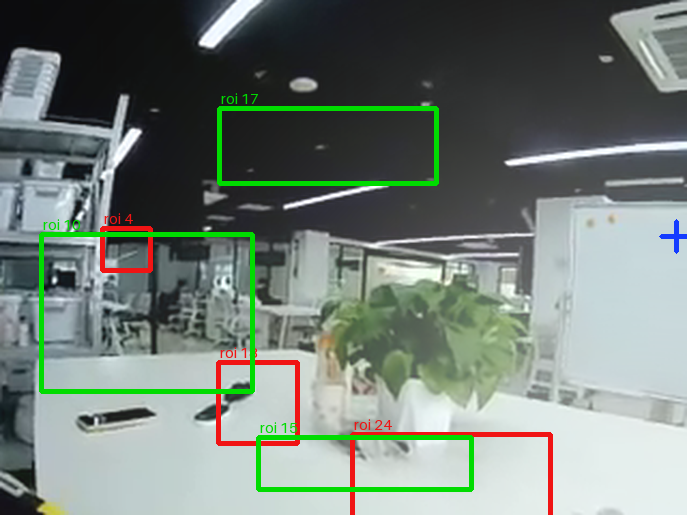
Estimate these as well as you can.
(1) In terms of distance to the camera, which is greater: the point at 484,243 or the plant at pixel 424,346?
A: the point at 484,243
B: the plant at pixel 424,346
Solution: A
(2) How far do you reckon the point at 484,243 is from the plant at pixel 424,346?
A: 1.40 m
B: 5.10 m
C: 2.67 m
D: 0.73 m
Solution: B
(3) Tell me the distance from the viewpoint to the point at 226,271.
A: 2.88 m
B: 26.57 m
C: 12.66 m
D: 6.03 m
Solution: D
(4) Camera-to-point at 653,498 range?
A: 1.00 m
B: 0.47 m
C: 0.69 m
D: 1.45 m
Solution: B
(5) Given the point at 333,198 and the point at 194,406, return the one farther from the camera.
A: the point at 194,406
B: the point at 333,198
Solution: B
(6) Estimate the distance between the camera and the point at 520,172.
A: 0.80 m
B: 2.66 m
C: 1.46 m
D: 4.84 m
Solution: D
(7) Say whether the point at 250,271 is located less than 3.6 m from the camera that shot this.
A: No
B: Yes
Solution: A
